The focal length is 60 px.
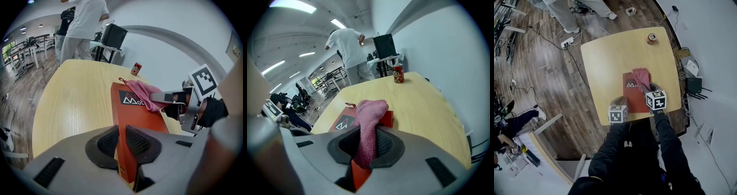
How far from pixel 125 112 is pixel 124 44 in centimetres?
198.6

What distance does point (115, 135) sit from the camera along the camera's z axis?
0.096 metres

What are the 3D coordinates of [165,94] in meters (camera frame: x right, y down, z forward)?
(0.116, -0.006, 0.132)

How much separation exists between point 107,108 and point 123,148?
0.355ft

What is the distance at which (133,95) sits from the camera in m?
0.182

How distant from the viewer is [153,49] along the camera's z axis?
800 millimetres

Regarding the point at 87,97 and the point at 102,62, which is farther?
the point at 102,62

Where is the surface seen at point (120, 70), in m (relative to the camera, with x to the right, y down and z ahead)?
(-0.012, -0.185, 0.370)

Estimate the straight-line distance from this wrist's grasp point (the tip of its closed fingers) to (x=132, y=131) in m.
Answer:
0.022

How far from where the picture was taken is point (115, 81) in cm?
26.0

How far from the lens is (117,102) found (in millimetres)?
143

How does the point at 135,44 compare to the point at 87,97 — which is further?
the point at 135,44

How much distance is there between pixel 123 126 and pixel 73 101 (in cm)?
14.5

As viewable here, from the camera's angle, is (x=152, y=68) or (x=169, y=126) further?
(x=152, y=68)

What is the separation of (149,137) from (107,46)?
144.3cm

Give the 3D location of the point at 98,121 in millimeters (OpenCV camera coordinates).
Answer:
(-57, 58, 128)

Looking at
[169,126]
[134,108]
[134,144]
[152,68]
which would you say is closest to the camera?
[134,144]

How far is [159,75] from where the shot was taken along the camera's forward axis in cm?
81.8

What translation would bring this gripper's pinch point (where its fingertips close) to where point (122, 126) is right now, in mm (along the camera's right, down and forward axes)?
(-6, 11, 8)

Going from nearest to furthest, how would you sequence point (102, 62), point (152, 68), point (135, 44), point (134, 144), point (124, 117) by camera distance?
1. point (134, 144)
2. point (124, 117)
3. point (102, 62)
4. point (152, 68)
5. point (135, 44)

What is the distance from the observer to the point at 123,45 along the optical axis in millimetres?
1375

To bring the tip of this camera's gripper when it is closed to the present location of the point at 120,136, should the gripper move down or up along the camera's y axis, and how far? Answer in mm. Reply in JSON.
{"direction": "down", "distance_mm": 29}

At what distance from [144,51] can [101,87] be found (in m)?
1.290

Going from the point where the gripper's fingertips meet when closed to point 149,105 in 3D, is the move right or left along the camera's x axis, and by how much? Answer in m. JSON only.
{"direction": "right", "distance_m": 0.076}

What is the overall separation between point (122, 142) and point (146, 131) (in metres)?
0.059

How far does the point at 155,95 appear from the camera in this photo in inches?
6.23

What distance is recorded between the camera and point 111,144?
79mm
